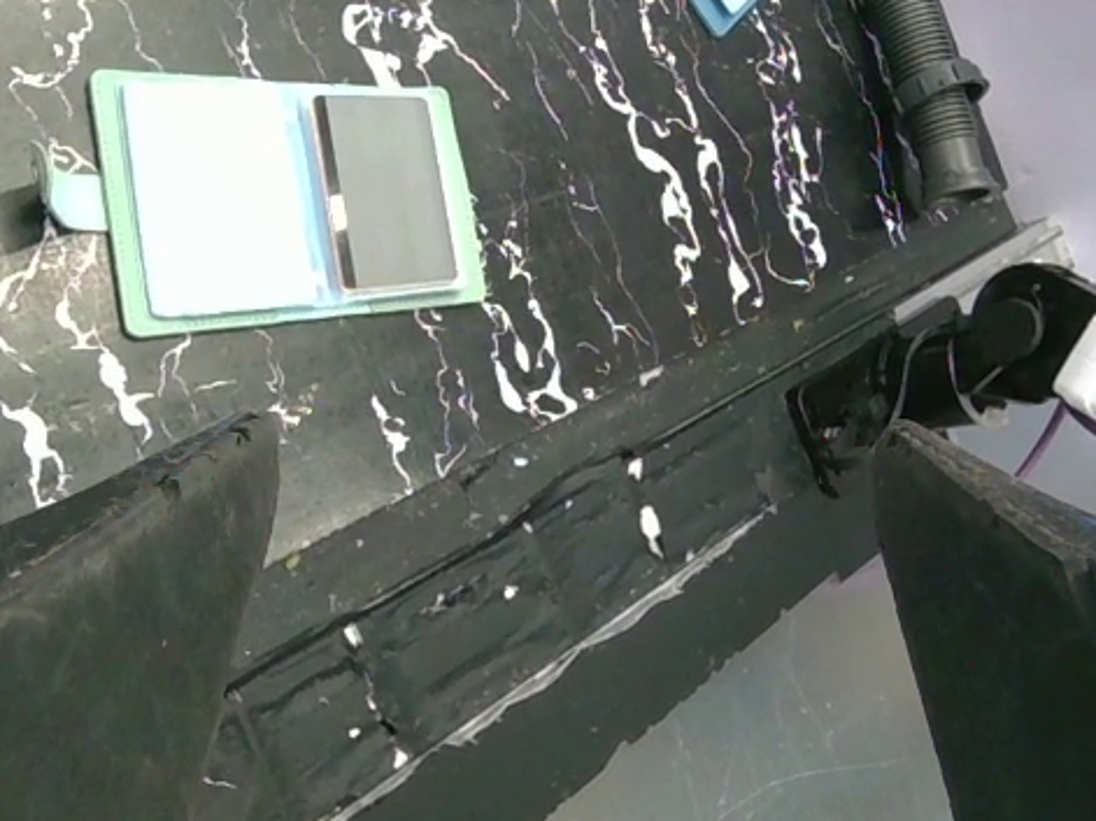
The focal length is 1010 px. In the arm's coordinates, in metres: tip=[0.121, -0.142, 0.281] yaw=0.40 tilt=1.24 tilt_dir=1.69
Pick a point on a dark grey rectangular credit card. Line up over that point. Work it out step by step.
Dark grey rectangular credit card: at (375, 131)
Where the gripper would land: (95, 520)
Gap right in the picture: about 0.090 m
Gap up in the picture: about 0.172 m
Picture right, in the arm's axes = (cos(yaw), sin(yaw)) = (cos(0.40), sin(0.40)) = (0.921, 0.389)
Picture up, in the arm's axes = (-sin(yaw), cos(yaw)) = (-0.389, 0.921)
Move = gap right * picture right + gap up * picture up = 0.090 * (0.921, 0.389) + 0.172 * (-0.389, 0.921) = (0.016, 0.193) m
New position = tip + move = (0.121, -0.142) + (0.016, 0.193) = (0.137, 0.051) m
Distance to move = sqrt(0.016^2 + 0.193^2) = 0.194 m
Lined up before the move (within 0.02 m)? 0.194 >= 0.02, so no
